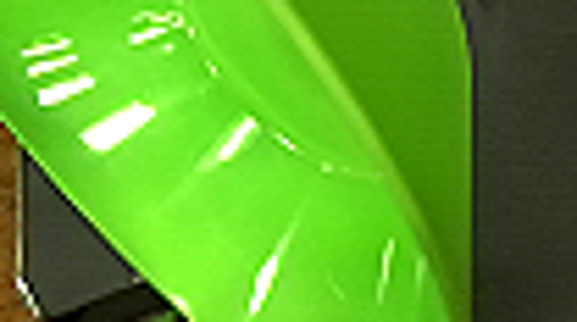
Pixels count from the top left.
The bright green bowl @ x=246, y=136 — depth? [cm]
20.5 cm.
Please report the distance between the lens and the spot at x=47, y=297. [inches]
23.7 in.
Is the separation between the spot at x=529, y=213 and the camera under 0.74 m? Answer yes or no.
Yes.
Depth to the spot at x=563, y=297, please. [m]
0.350 m.
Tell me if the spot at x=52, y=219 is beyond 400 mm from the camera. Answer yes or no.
Yes.
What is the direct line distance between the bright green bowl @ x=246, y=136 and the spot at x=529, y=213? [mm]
263 mm.
